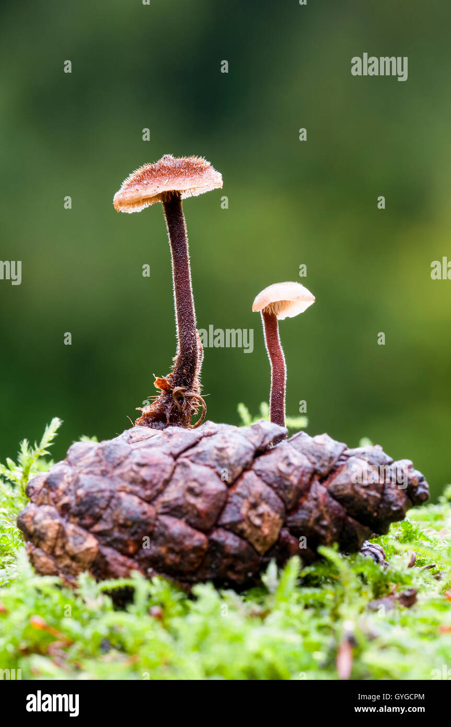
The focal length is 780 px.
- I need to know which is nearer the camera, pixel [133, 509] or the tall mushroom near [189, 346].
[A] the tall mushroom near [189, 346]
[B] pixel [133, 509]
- B
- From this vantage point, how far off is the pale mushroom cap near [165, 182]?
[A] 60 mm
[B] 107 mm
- B
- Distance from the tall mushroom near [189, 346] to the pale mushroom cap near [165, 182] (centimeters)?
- 2.4 cm
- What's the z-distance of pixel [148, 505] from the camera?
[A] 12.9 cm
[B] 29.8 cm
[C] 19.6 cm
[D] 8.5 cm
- D
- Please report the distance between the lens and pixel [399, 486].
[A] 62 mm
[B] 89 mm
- B
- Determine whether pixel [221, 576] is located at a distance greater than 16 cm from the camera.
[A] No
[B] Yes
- A
